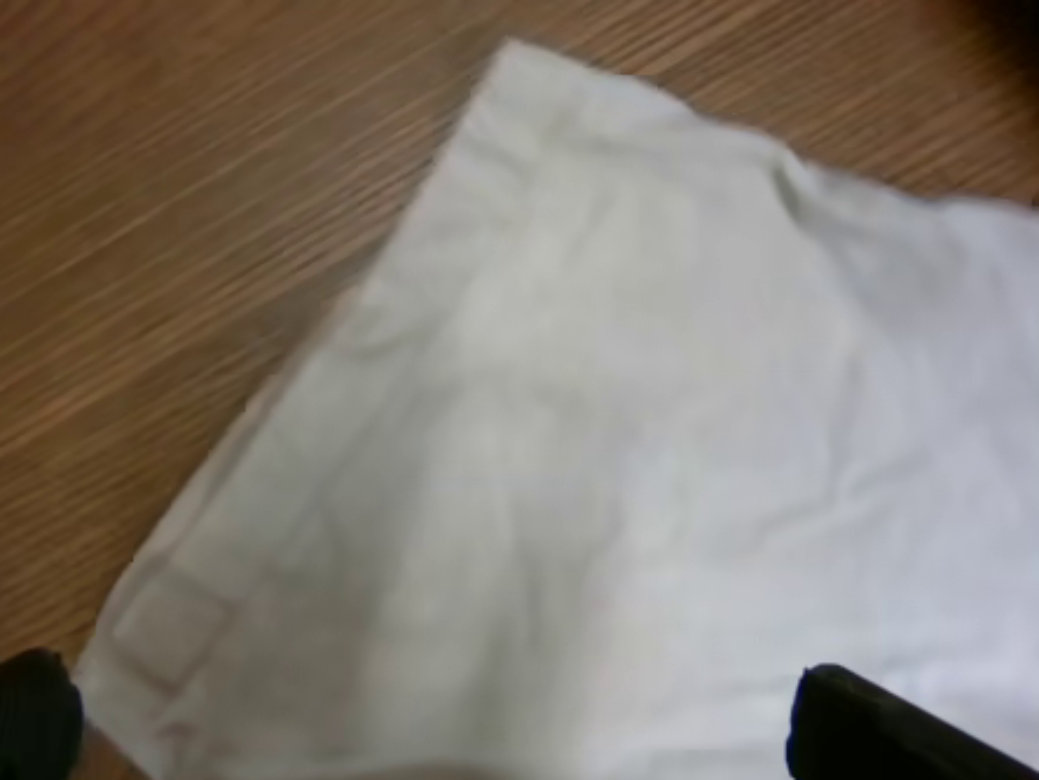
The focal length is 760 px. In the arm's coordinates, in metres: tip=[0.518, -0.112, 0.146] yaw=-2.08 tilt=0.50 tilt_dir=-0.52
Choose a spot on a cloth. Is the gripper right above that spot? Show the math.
Cloth: pixel (717, 425)
Spot straight below the gripper: (430, 550)
Error right in the picture ≈ 0.091 m
Error up in the picture ≈ 0.040 m
Picture right, in the arm's axes = (cos(yaw), sin(yaw)) = (cos(-2.08), sin(-2.08)) = (-0.487, -0.873)
Picture up, in the arm's axes = (-sin(yaw), cos(yaw)) = (0.873, -0.487)
Move = error right × picture right + error up × picture up = 0.091 × (-0.487, -0.873) + 0.040 × (0.873, -0.487) = (-0.009, -0.099) m
New position = tip + move = (0.518, -0.112) + (-0.009, -0.099) = (0.509, -0.211) m
Distance to move = √((-0.009)² + (-0.099)²) = 0.099 m
Lined up (within 0.02 m)? 0.099 ≥ 0.02, so no
